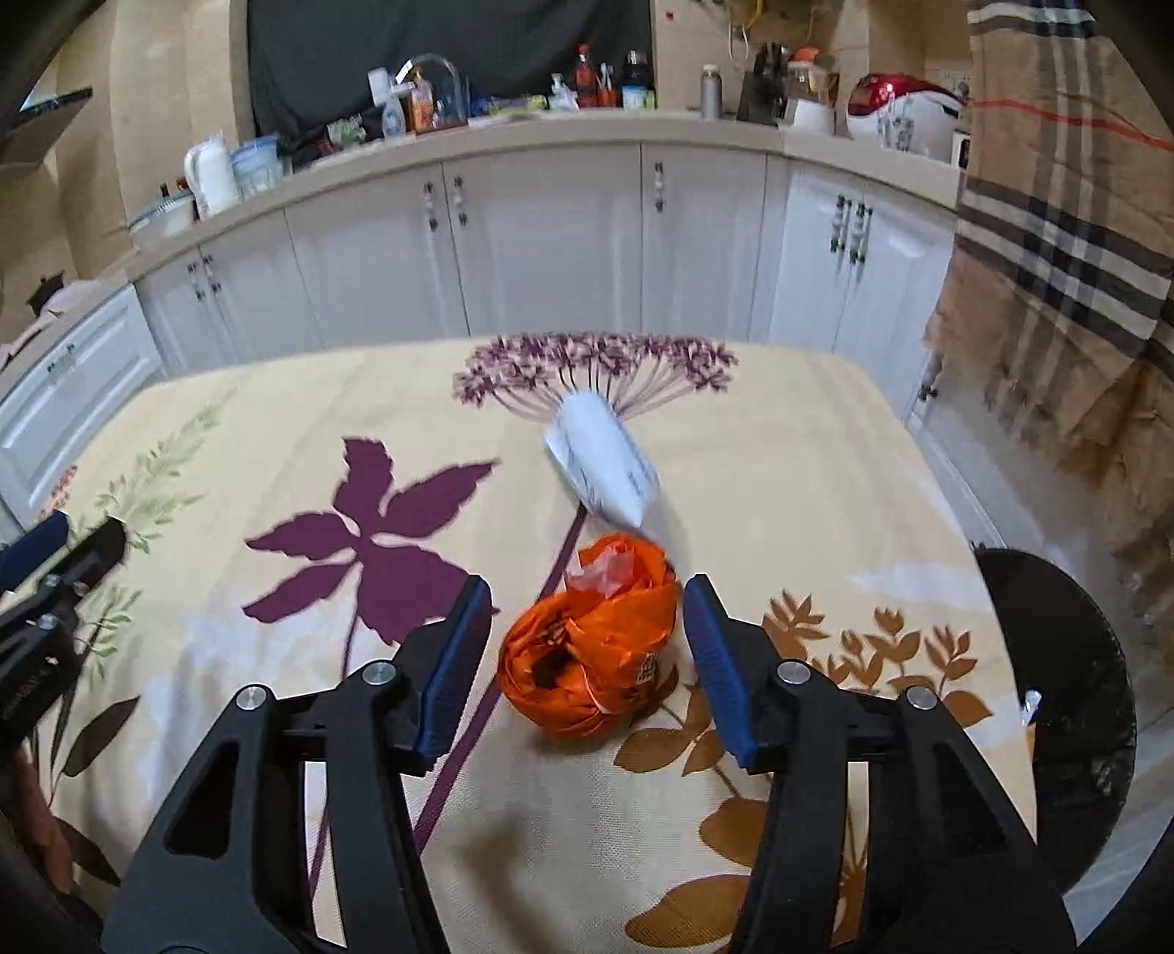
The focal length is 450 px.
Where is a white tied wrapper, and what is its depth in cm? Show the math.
Location: (596, 455)
Edge pixels: (570, 484), (632, 440)
Size in the image = √((632 − 570)² + (484 − 440)²) = 76 px
Physical size ≈ 3.0 cm
Depth = focal length × physical size ÷ size in the image = 450 × 3.0 ÷ 76 = 17.8 cm
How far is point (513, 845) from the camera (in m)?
0.095
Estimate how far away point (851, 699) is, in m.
0.070
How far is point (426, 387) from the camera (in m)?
0.263
